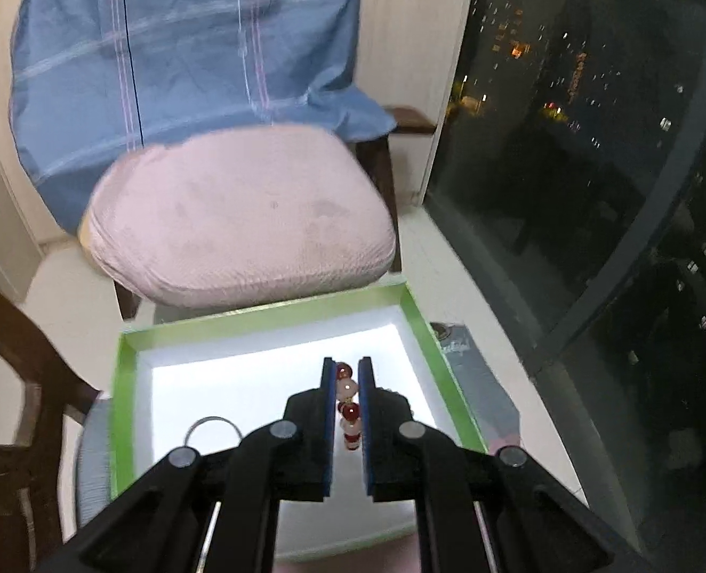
which farther the spot at (370, 294) or the spot at (569, 213) ... the spot at (569, 213)
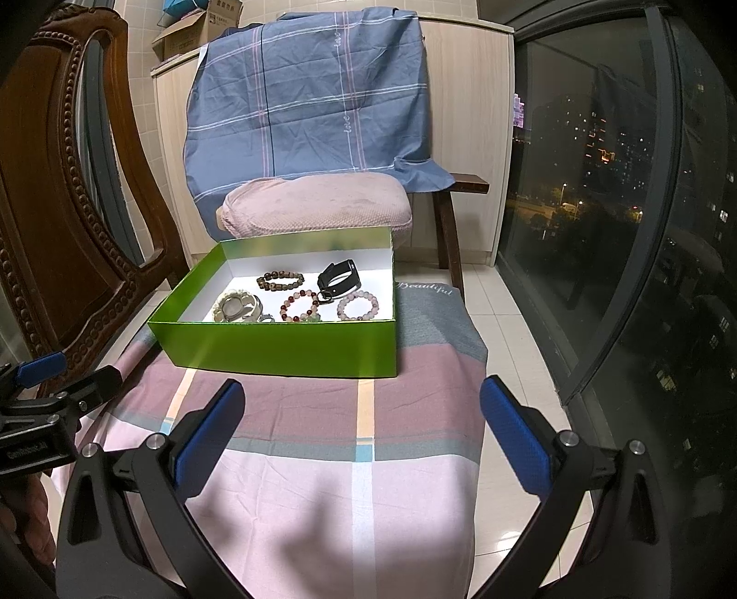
which farther the spot at (344, 445) or the spot at (334, 226) ... the spot at (334, 226)
